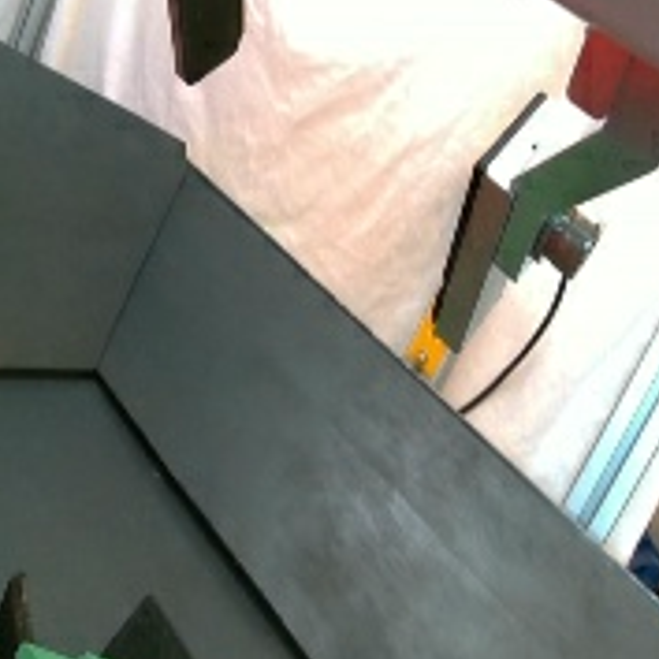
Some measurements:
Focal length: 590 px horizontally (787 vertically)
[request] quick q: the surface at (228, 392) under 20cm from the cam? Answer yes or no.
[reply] no
